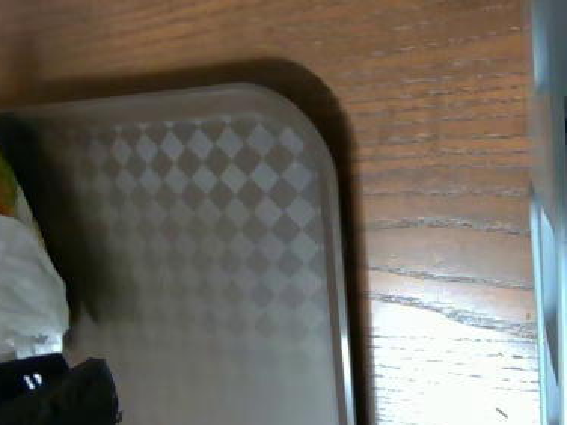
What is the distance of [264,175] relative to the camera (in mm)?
243

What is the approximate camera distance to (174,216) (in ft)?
0.904

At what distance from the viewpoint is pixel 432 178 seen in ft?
0.683

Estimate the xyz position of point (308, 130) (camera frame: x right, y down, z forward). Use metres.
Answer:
(0.012, -0.038, 0.226)

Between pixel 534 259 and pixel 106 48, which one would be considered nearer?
pixel 534 259

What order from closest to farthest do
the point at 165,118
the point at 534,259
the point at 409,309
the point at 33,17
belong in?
the point at 534,259, the point at 409,309, the point at 165,118, the point at 33,17

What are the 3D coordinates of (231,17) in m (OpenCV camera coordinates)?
(-0.024, -0.092, 0.238)

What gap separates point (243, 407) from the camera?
0.924 ft

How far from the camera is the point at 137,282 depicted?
0.299 m

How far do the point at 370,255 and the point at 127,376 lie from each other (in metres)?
0.185

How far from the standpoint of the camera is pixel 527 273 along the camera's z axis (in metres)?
0.197

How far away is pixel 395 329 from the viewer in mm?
231

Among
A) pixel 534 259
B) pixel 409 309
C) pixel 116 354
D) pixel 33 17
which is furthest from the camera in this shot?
pixel 116 354

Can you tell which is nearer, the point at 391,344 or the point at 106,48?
the point at 391,344

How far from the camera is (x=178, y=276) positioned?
283 mm

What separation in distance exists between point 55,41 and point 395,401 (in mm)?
269

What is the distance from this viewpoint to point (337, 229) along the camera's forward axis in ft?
0.755

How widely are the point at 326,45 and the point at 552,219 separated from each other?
143mm

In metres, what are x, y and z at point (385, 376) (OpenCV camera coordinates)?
(0.051, 0.082, 0.239)

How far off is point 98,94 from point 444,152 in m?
0.192

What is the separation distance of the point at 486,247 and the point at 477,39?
0.284 feet

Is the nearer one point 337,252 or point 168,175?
point 337,252

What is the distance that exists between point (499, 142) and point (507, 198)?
0.077 feet
